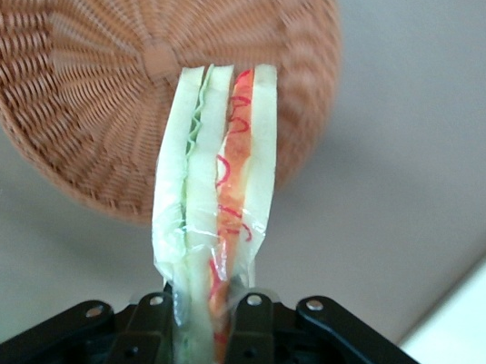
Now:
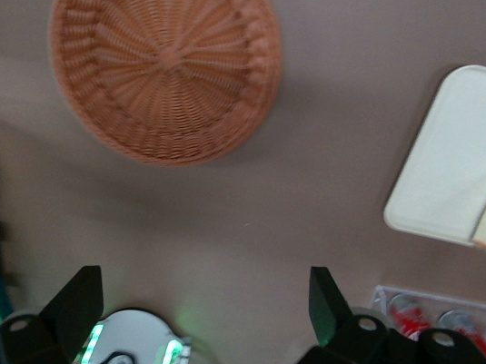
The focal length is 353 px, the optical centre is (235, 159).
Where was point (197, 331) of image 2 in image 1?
out of view
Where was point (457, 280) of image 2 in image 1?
out of view
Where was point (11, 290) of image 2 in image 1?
out of view
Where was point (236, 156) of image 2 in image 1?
hidden
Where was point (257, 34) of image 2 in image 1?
[303, 62]
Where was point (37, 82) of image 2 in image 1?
out of view
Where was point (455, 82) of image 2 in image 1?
out of view
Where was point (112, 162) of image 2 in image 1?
[36, 179]
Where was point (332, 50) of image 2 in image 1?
[398, 119]
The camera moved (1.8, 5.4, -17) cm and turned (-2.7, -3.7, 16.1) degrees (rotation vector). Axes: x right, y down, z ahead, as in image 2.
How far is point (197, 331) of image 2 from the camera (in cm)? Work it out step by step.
Match in image 1: out of view, so can't triangulate
Depth: about 71.1 cm
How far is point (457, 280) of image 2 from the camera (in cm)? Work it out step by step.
Match in image 1: out of view, so can't triangulate
Depth: about 60.6 cm
